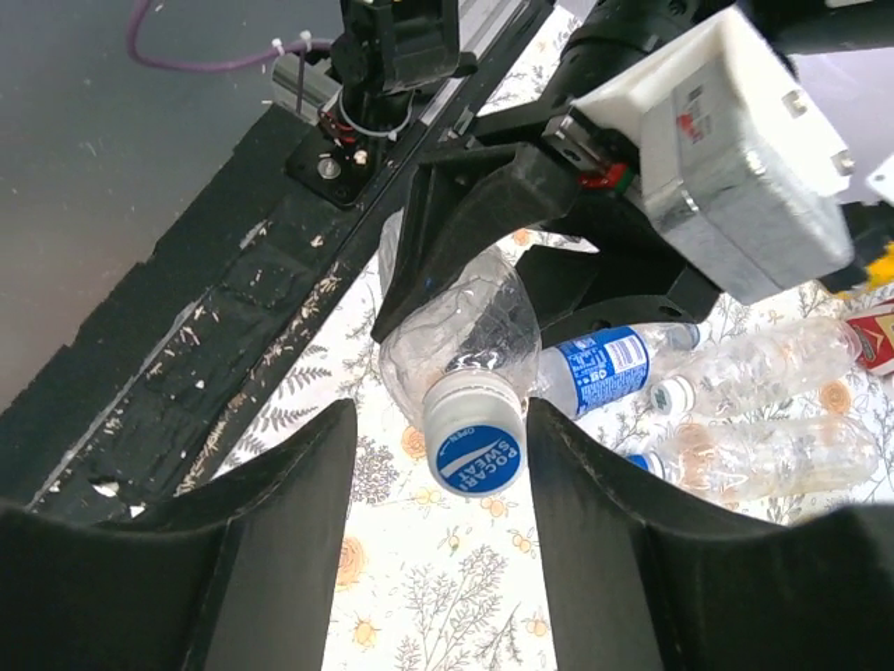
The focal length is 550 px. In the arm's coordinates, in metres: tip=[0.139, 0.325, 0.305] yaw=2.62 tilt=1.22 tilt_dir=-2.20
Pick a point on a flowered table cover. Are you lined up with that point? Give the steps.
Flowered table cover: at (439, 590)
Spot straight below the gripper: (433, 419)
Error right in the image ≈ 0.075 m
Error up in the image ≈ -0.074 m
Image right, in the arm's axes = (cos(yaw), sin(yaw)) = (cos(2.62), sin(2.62)) = (-0.867, 0.498)
Image up, in the arm's axes = (-sin(yaw), cos(yaw)) = (-0.498, -0.867)
Move = error right * image right + error up * image up = 0.075 * (-0.867, 0.498) + (-0.074) * (-0.498, -0.867) = (-0.028, 0.102) m
Goal = tip + move = (0.139, 0.325) + (-0.028, 0.102) = (0.111, 0.427) m
Length of the move = sqrt((-0.028)^2 + 0.102^2) = 0.106 m
Lined up (within 0.02 m)? 0.106 >= 0.02, so no
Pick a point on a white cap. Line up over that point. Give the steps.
White cap: at (472, 422)
Spot straight below the gripper: (433, 419)
Error right in the image ≈ 0.010 m
Error up in the image ≈ -0.003 m
Image right, in the arm's axes = (cos(yaw), sin(yaw)) = (cos(2.62), sin(2.62)) = (-0.867, 0.498)
Image up, in the arm's axes = (-sin(yaw), cos(yaw)) = (-0.498, -0.867)
Move = error right * image right + error up * image up = 0.010 * (-0.867, 0.498) + (-0.003) * (-0.498, -0.867) = (-0.007, 0.008) m
Goal = tip + move = (0.139, 0.325) + (-0.007, 0.008) = (0.132, 0.333) m
Length of the move = sqrt((-0.007)^2 + 0.008^2) = 0.011 m
Lined up already (within 0.02 m)? 0.011 < 0.02, so yes
